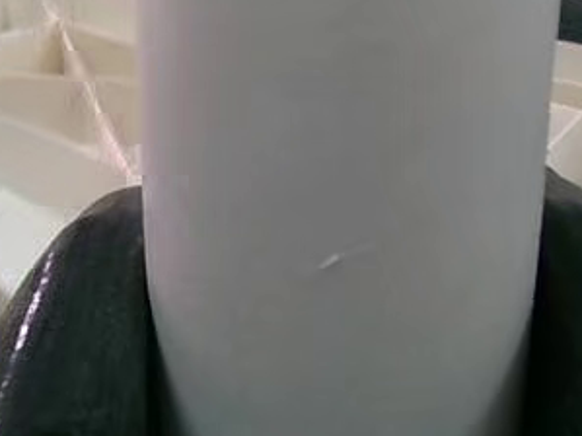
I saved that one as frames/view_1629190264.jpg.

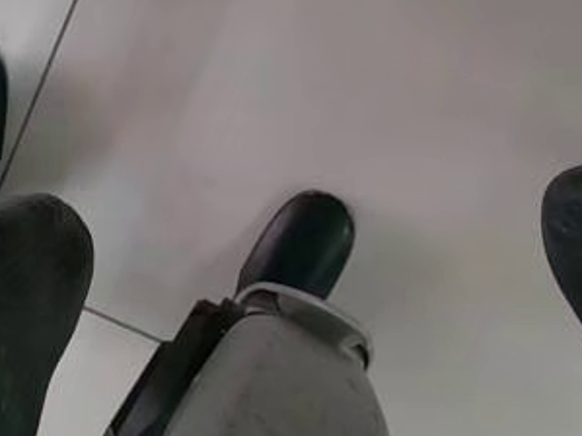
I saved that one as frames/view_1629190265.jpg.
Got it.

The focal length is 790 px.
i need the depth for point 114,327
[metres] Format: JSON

{"answer_m": 0.652}

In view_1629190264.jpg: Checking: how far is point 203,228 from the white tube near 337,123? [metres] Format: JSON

{"answer_m": 0.014}

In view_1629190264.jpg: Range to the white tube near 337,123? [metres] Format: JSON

{"answer_m": 0.057}

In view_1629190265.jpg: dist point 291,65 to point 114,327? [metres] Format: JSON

{"answer_m": 0.258}

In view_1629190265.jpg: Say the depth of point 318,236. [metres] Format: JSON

{"answer_m": 0.611}

